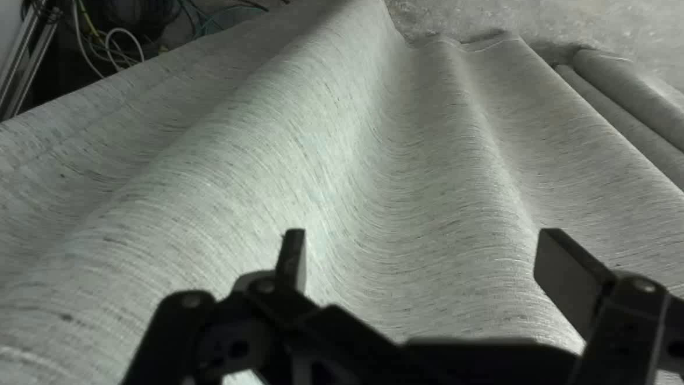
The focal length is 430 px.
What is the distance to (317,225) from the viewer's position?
0.319 meters

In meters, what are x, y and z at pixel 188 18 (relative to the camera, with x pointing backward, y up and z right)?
(-1.507, 0.618, -0.545)

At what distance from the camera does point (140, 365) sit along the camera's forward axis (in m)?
0.087

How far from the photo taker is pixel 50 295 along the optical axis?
17.2 cm

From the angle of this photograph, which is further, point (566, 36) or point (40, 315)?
point (566, 36)

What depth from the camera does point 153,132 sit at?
0.440 metres

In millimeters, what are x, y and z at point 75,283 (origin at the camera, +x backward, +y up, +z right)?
(-178, -38, -111)

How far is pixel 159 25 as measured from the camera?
4.997 ft

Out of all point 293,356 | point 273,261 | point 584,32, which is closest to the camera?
point 293,356

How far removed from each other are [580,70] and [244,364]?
1.603 m

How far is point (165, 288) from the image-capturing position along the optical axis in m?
0.195

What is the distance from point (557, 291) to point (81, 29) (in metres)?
1.848

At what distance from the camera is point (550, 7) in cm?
136.1

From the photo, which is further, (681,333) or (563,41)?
(563,41)

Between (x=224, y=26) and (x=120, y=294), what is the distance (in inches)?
59.41

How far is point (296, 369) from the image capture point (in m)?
0.097

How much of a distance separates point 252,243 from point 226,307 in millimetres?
141

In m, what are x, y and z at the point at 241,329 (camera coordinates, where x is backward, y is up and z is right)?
(-0.112, -0.036, -0.026)

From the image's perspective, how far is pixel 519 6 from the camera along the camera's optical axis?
4.493ft

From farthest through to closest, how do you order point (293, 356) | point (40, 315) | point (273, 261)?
point (273, 261)
point (40, 315)
point (293, 356)

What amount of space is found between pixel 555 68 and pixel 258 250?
1.478m

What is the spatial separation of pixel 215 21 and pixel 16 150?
4.233 feet

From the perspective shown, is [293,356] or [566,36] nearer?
[293,356]
